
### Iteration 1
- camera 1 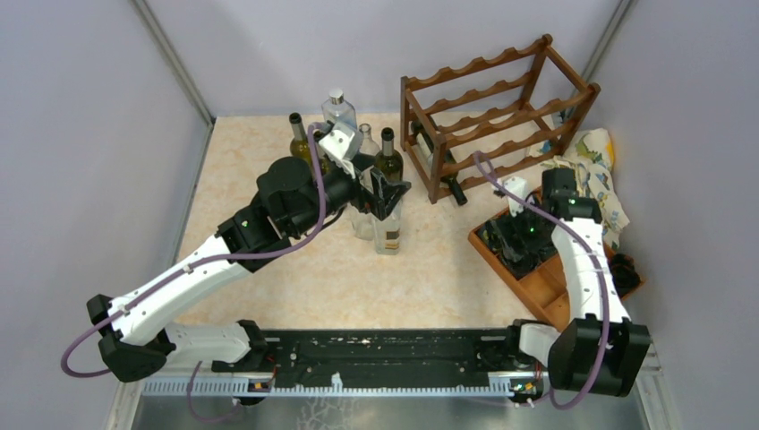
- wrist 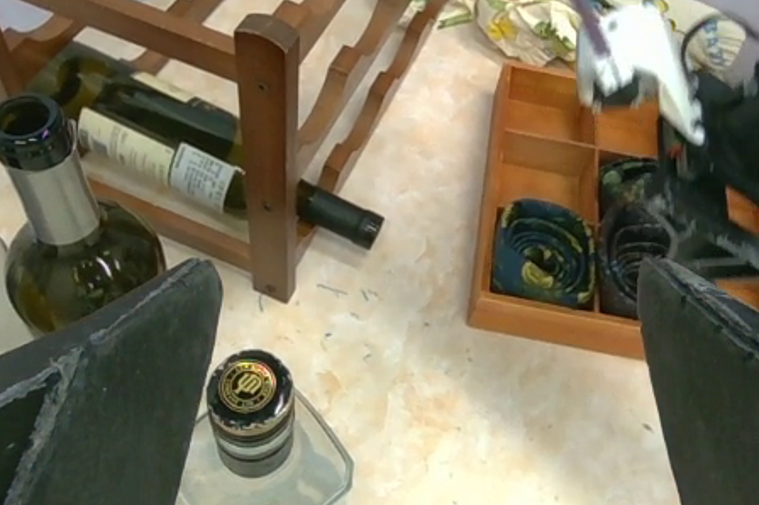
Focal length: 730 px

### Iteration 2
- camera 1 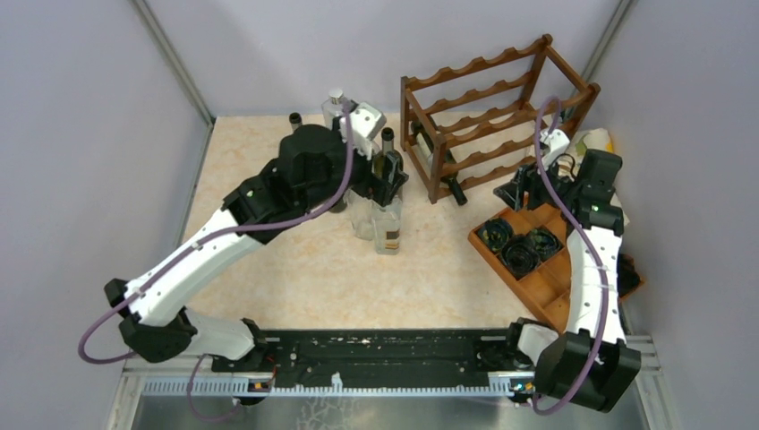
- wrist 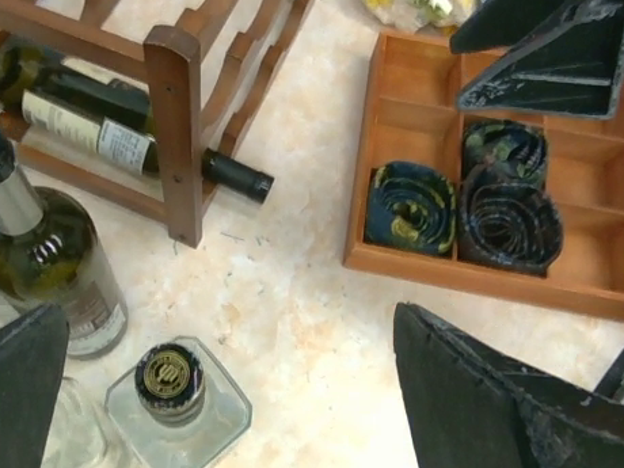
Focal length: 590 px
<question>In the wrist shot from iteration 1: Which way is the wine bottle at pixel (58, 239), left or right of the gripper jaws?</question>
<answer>left</answer>
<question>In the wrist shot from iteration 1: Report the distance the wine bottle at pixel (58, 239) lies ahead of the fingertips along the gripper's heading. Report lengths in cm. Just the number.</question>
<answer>11</answer>
